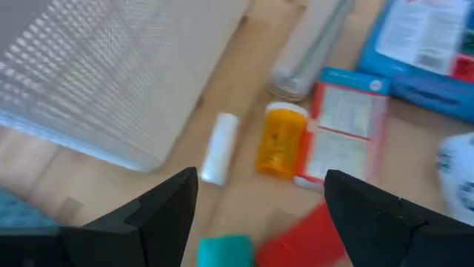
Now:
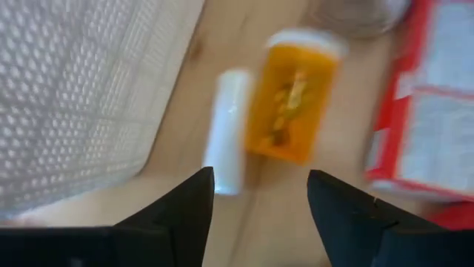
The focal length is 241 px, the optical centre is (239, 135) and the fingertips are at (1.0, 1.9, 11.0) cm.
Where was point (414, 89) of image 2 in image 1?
[317, 127]
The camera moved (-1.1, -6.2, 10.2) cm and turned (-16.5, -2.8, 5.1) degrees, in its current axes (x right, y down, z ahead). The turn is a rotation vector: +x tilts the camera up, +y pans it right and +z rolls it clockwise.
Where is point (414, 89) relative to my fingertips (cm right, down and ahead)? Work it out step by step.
Same point in image 1: (317, 127)
Lens distortion: small
Corrected for the turn = (317, 127) rotated by (16.5, 2.8, -5.1) degrees = (331, 46)
Disparity in x = 331 - 414 = -83 px
Pixels from centre = 331 - 239 = 92 px
Depth = (focal length · move right - pixels from centre · move ahead) / disparity = (241 · (-1.1) - 92 · 10.2) / (-83) = (-265.1 - 938.4) / (-83) = -1203.5 / (-83) = 14.5 cm
Right of the camera ≈ 10.7 cm
Down from the camera ≈ -2.8 cm
Offset = (right, down, depth) - fingertips = (10.7, -2.8, 14.5) - (1.0, 1.9, 11.0) = (9.7, -4.7, 3.5) cm
If I closed now, would that point be between the fingertips? no
